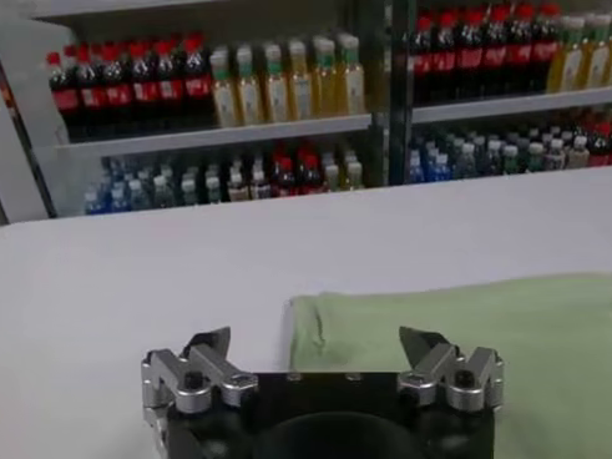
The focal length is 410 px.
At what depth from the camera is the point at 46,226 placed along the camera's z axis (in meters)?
0.471

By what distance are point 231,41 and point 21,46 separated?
58.2 centimetres

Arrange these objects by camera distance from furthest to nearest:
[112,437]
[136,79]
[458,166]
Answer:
[458,166] → [136,79] → [112,437]

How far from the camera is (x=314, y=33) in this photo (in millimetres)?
1348

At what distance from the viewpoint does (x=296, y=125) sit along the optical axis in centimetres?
113.2

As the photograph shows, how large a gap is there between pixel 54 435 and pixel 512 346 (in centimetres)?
29.0

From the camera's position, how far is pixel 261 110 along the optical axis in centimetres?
113.8

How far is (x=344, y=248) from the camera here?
39.2cm

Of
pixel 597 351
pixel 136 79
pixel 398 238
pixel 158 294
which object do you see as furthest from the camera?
pixel 136 79

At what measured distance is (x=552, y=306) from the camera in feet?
0.999

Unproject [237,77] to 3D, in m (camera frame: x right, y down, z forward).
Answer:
(-0.187, -0.410, 1.114)

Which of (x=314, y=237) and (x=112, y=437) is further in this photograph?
(x=314, y=237)

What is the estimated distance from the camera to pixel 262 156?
135.0cm

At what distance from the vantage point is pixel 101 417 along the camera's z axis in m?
0.242

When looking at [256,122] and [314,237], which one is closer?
[314,237]

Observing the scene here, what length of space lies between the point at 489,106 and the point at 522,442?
3.698 feet

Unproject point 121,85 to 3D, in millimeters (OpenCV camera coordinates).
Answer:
(-487, -379, 1066)

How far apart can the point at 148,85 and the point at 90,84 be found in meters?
0.151

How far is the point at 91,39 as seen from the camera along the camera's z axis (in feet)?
4.236

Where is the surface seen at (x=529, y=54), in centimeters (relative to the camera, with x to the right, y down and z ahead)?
(61.1, -48.0, 115.2)

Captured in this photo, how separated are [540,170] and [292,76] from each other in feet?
2.669

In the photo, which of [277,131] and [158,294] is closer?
[158,294]

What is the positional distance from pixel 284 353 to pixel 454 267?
169 millimetres
